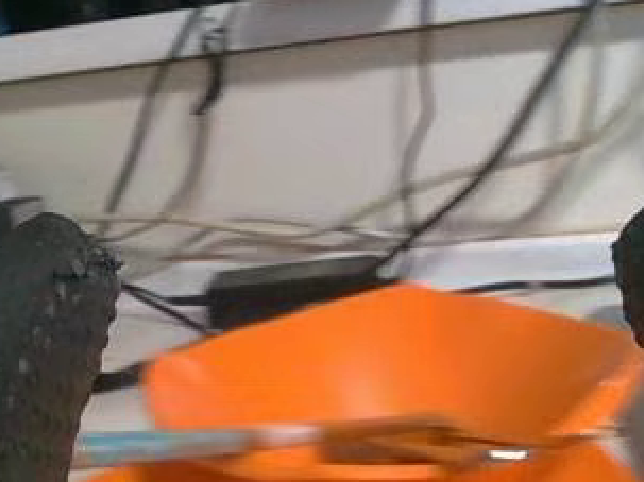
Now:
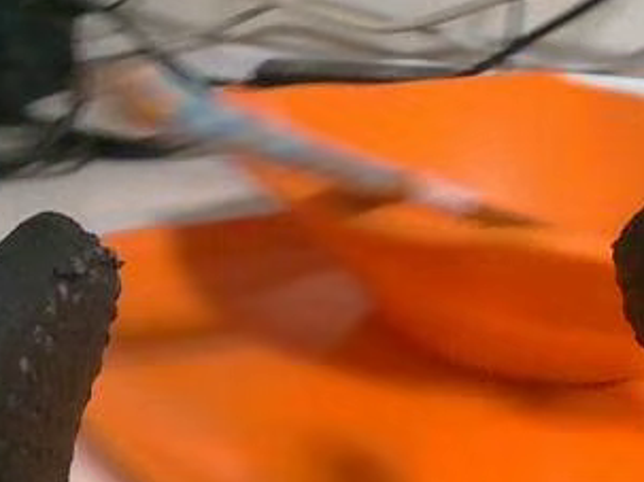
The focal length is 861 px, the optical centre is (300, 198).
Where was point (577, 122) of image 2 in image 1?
[436, 321]
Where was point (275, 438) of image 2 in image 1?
out of view
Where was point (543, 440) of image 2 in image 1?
out of view
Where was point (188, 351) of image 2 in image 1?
out of view
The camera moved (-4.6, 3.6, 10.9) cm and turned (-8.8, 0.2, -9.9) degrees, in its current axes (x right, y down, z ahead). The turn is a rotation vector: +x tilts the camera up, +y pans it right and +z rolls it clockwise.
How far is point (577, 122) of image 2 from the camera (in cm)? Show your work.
Match in image 1: (436, 321)
Lens distortion: small
Corrected for the turn = (436, 321) rotated by (8.8, -0.2, 9.9) degrees = (420, 210)
Disparity in x = 420 - 577 = -157 px
Pixels from centre = 420 - 300 = 120 px
Depth = (focal length * move right - pixels from centre * move ahead) / disparity = (861 * (-4.6) - 120 * 10.9) / (-157) = (-3960.6 - 1308) / (-157) = -5268.6 / (-157) = 33.6 cm
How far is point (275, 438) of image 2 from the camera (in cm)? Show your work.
Match in image 1: out of view, so can't triangulate
Depth by eye ~ 20.4 cm
